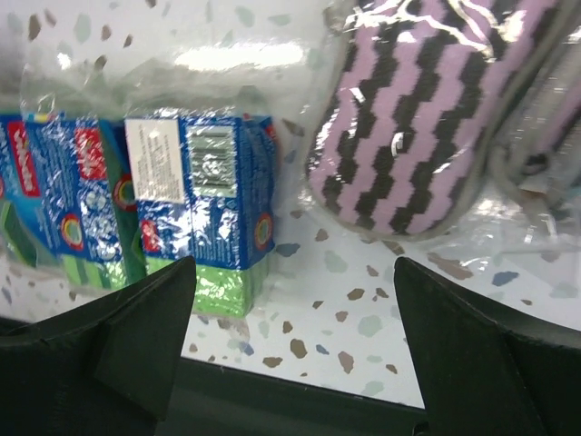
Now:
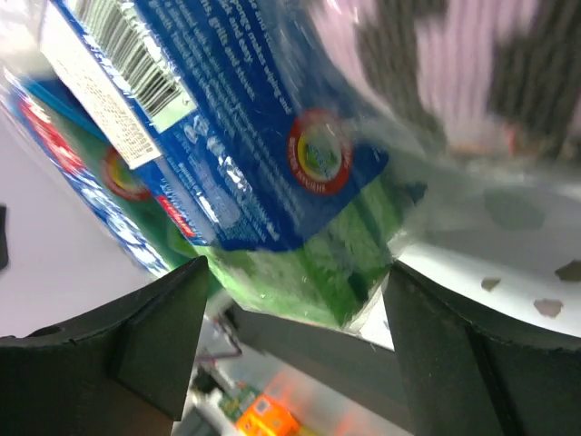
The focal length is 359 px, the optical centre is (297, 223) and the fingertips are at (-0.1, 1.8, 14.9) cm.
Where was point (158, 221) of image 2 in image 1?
[129, 229]
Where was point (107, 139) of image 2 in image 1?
[130, 173]
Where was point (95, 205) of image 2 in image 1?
[89, 205]
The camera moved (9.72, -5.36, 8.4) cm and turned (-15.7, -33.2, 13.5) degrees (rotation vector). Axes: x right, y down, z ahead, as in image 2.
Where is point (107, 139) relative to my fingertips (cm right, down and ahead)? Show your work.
In image 1: (130, 173)
Lens distortion: small
Without the rotation = (130, 173) rotated by (15.7, 33.2, -13.5) degrees = (327, 91)
Parallax in x = 327 − 107 = 220 px
Pixels from centre = 327 − 297 = 30 px
Depth = (focal length × move right − pixels from centre × move ahead) / parallax = (359 × 9.72 − 30 × 8.4) / 220 = (3489.48 − 252) / 220 = 3237.48 / 220 = 14.7 cm
Right of the camera = (x − centre x) × depth / focal length = (107 − 297) × 14.7 / 359 = -7.8 cm
Down from the camera = (y − centre y) × depth / focal length = (139 − 223) × 14.7 / 359 = -3.4 cm
Offset = (right, down, depth) − fingertips = (-7.8, -3.4, 14.7) − (-0.1, 1.8, 14.9) = (-7.7, -5.2, -0.2) cm
If I closed now, would that point be between the fingertips? no
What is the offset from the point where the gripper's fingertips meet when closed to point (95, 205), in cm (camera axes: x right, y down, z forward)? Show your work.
In image 1: (89, 205)
Lens distortion: small
Without the rotation = (89, 205) rotated by (15.7, 33.2, -13.5) degrees = (303, 132)
Parallax in x = 303 − 95 = 208 px
Pixels from centre = 303 − 297 = 6 px
Depth = (focal length × move right − pixels from centre × move ahead) / parallax = (359 × 9.72 − 6 × 8.4) / 208 = (3489.48 − 50.4) / 208 = 3439.08 / 208 = 16.5 cm
Right of the camera = (x − centre x) × depth / focal length = (95 − 297) × 16.5 / 359 = -9.3 cm
Down from the camera = (y − centre y) × depth / focal length = (205 − 223) × 16.5 / 359 = -0.8 cm
Offset = (right, down, depth) − fingertips = (-9.3, -0.8, 16.5) − (-0.1, 1.8, 14.9) = (-9.2, -2.6, 1.6) cm
If I closed now, would that point be between the fingertips? no
